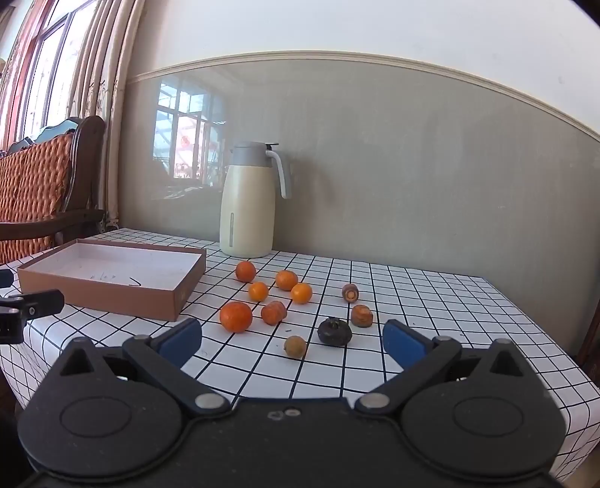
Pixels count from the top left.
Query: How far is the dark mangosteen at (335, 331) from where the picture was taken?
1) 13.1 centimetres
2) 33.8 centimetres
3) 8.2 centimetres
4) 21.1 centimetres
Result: 2) 33.8 centimetres
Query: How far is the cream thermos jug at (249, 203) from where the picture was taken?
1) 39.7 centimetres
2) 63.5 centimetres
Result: 2) 63.5 centimetres
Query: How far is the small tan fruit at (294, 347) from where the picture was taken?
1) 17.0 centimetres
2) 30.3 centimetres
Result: 2) 30.3 centimetres
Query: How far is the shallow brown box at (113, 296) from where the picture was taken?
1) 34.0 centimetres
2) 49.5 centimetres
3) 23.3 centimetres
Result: 1) 34.0 centimetres
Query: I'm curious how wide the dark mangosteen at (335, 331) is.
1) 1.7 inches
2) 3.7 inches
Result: 1) 1.7 inches
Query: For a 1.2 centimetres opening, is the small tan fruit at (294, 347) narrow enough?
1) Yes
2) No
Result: 2) No
